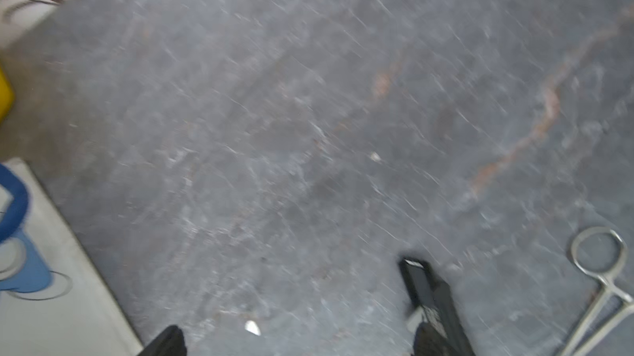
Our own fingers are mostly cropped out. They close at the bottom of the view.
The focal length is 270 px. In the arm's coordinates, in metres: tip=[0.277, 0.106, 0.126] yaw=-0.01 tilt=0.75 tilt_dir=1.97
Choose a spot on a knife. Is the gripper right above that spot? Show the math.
Knife: at (426, 293)
Where the gripper would land: (349, 295)
Offset right in the image ~ 0.052 m
Offset up in the image ~ 0.005 m
Image right, in the arm's axes = (cos(yaw), sin(yaw)) = (cos(-0.01), sin(-0.01)) = (1.000, -0.010)
Image up, in the arm's axes = (-sin(yaw), cos(yaw)) = (0.010, 1.000)
Move = offset right * image right + offset up * image up = 0.052 * (1.000, -0.010) + 0.005 * (0.010, 1.000) = (0.052, 0.004) m
Target = tip + move = (0.277, 0.106) + (0.052, 0.004) = (0.329, 0.110) m
Length of the move = sqrt(0.052**2 + 0.004**2) = 0.052 m
Lined up (within 0.02 m)? 0.052 >= 0.02, so no
